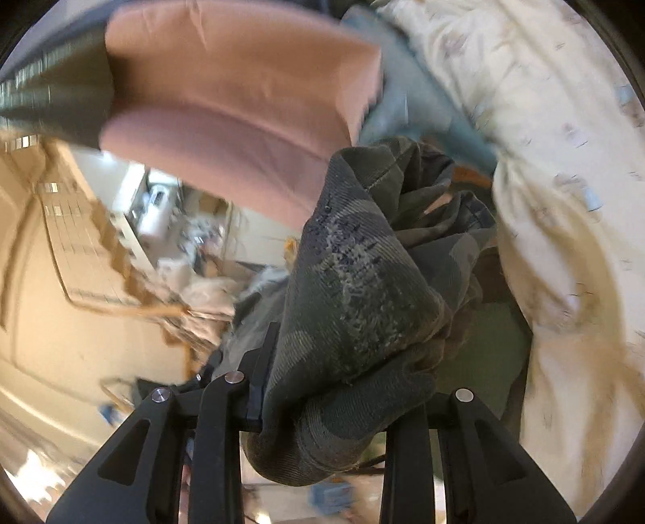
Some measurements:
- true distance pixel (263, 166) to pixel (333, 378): 48cm
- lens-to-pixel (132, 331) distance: 179cm
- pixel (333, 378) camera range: 7cm
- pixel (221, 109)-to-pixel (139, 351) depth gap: 138cm
